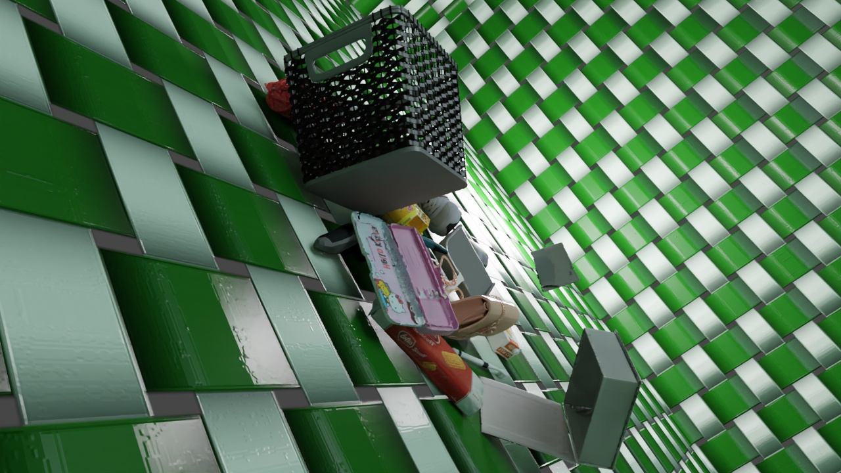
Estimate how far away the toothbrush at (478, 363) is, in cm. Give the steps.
Opposite edges: (455, 352), (510, 376)
Real size parallel to the image plane ≈ 11.0 cm
Apparent size = √((510 − 455)² + (376 − 352)²) = 60 px
Focal length ≈ 600 px
Depth = focal length × real size ÷ apparent size = 600 × 11.0 ÷ 60 = 110.0 cm
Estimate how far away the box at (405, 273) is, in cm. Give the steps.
Opposite edges: (352, 212), (455, 330)
Real size parallel to the image plane ≈ 23.7 cm
Apparent size = √((455 − 352)² + (330 − 212)²) = 157 px
Depth = focal length × real size ÷ apparent size = 600 × 23.7 ÷ 157 = 90.6 cm
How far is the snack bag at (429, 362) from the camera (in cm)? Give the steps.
Opposite edges: (375, 299), (481, 406)
Real size parallel to the image plane ≈ 22.8 cm
Apparent size = √((481 − 375)² + (406 − 299)²) = 151 px
Depth = focal length × real size ÷ apparent size = 600 × 22.8 ÷ 151 = 90.6 cm
